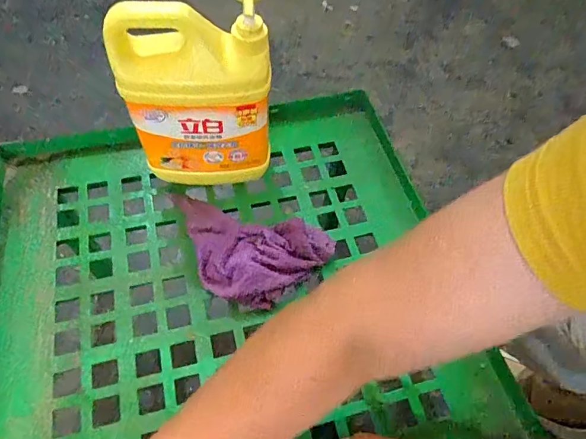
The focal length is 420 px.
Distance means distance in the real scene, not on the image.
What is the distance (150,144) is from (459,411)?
0.419 metres

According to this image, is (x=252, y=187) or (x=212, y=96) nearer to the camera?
(x=212, y=96)

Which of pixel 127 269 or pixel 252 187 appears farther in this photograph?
pixel 252 187

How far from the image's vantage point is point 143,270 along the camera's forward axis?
47.9 centimetres

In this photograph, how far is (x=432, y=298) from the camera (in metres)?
0.263

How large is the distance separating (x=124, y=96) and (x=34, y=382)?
0.954ft

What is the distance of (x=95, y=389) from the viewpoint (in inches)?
16.11

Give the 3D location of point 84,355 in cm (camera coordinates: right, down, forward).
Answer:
(-21.1, 13.7, 42.5)

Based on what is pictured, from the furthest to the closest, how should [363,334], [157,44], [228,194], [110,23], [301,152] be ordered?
[301,152]
[228,194]
[157,44]
[110,23]
[363,334]

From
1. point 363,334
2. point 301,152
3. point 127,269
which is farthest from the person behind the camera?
point 301,152

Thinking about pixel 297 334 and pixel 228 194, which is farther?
pixel 228 194

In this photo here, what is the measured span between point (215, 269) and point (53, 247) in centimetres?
19.3

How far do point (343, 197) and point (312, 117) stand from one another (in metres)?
0.144

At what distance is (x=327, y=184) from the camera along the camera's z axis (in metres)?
0.559

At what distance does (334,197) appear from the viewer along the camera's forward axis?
0.546 m

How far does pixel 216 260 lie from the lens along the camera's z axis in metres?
0.469

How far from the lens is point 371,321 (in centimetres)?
27.4

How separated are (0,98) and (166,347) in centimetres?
91.5

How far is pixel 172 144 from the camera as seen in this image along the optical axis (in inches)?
18.07

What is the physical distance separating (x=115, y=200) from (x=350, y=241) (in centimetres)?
29.7

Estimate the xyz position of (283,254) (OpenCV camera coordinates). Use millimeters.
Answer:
(-11, 38, 460)

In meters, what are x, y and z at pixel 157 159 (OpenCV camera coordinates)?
(-0.155, -0.068, 0.482)

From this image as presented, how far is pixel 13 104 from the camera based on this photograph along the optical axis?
1025mm
